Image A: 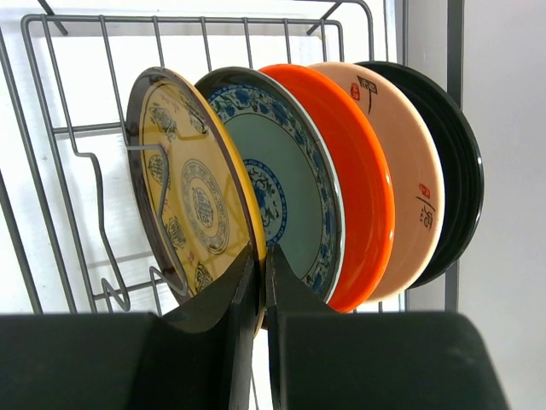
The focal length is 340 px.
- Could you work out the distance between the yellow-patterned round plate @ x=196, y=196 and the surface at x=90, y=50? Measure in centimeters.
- Straight line: 12.7 cm.
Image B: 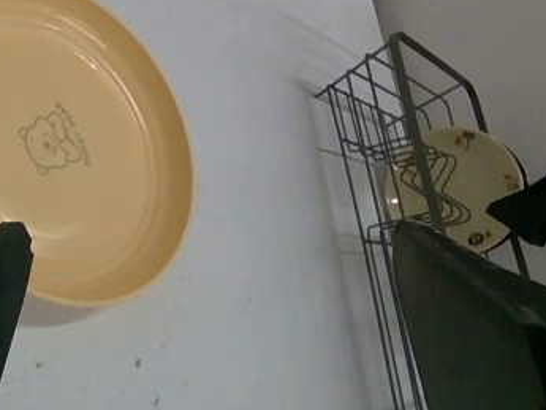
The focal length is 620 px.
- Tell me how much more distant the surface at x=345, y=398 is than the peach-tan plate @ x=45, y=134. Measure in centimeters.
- The surface at x=345, y=398 sits 20.9 cm further back.
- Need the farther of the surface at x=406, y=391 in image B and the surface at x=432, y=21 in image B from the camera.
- That's the surface at x=432, y=21 in image B.
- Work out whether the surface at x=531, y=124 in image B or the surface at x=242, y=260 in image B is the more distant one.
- The surface at x=531, y=124 in image B, by depth.
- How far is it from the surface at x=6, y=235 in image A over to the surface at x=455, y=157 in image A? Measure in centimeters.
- Approximately 27.6 cm.
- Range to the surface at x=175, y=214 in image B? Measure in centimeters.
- It's roughly 41.1 cm from the lens.
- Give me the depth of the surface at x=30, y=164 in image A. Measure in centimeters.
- Roughly 20.8 cm.
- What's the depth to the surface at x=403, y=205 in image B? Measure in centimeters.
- That's 73.4 cm.
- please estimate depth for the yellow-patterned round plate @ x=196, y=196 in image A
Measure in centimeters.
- The yellow-patterned round plate @ x=196, y=196 in image A sits about 18.6 cm away.
